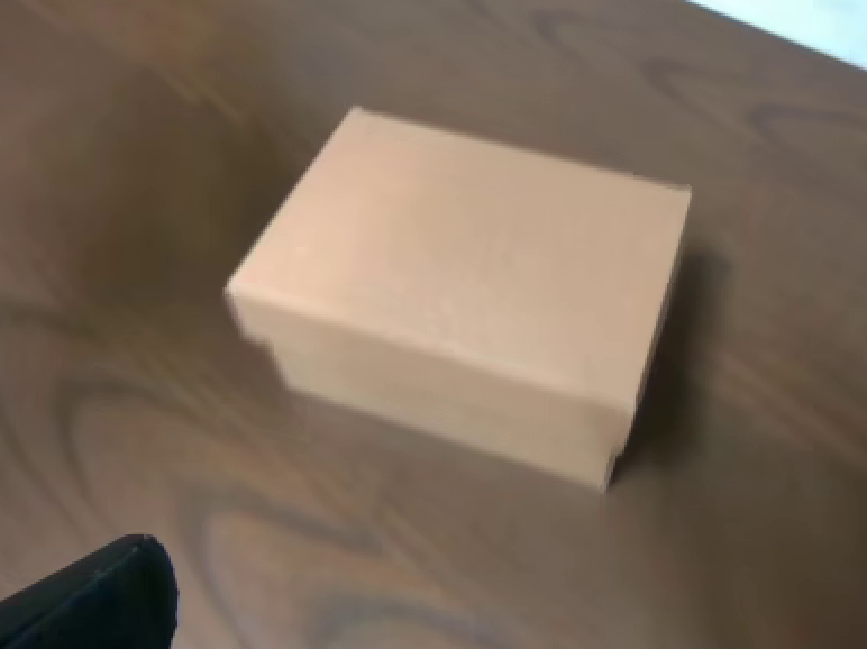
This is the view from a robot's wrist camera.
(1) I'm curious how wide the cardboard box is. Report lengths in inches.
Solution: Something like 7.6 inches.
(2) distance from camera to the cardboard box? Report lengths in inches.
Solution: Somewhere near 13.4 inches.
